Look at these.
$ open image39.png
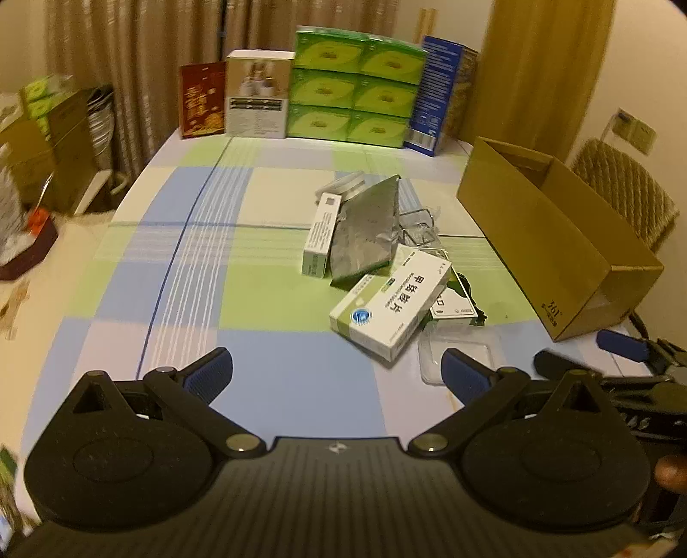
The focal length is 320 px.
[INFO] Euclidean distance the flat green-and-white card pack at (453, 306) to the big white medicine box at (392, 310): 8 centimetres
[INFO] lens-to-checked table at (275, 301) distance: 34 centimetres
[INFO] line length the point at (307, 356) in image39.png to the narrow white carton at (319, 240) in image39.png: 13 centimetres
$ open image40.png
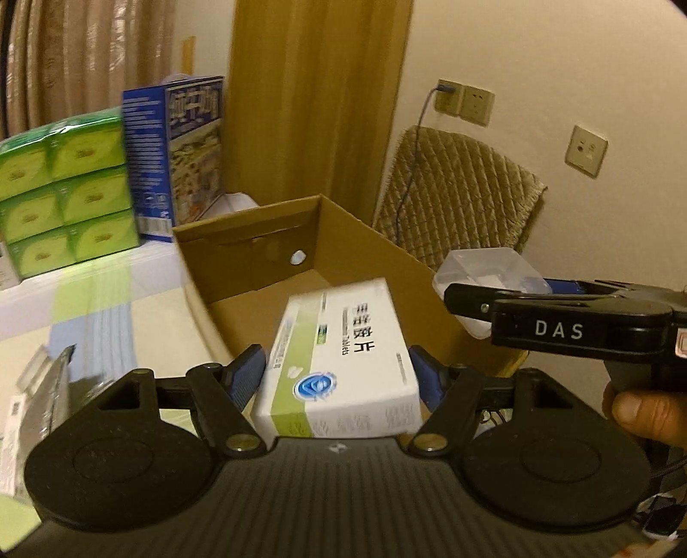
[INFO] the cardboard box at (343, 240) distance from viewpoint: 43 centimetres
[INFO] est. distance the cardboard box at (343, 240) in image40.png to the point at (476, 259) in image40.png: 25 centimetres
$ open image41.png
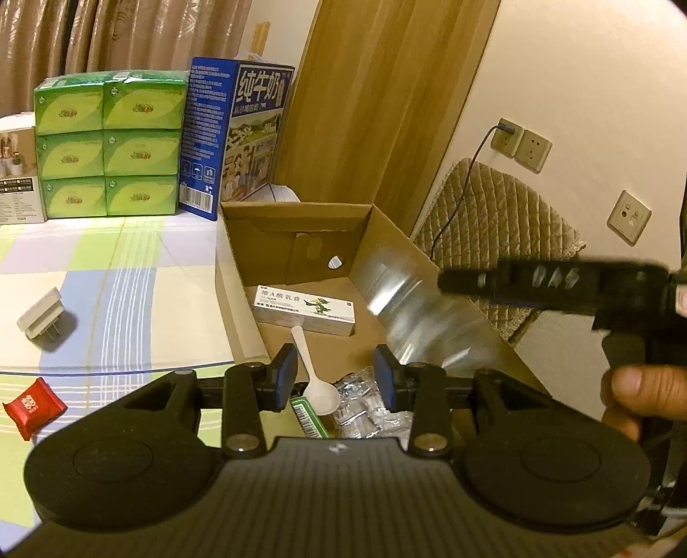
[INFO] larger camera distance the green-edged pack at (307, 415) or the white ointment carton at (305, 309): the white ointment carton
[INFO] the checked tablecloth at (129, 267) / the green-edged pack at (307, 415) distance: 34 centimetres
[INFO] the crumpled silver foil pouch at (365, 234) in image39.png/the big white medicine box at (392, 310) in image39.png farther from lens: the crumpled silver foil pouch
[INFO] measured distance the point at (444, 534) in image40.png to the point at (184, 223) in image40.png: 60 centimetres
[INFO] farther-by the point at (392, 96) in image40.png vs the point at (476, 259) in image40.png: 63 centimetres
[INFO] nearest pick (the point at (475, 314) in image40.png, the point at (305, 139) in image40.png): the point at (475, 314) in image40.png
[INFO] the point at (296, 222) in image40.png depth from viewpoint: 44 centimetres
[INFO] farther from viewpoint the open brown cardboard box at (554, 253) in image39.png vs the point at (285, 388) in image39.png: the open brown cardboard box at (554, 253) in image39.png
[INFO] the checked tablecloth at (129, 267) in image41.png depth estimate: 39 centimetres
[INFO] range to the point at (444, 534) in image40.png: 4 centimetres
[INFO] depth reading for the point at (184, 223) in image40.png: 54 centimetres
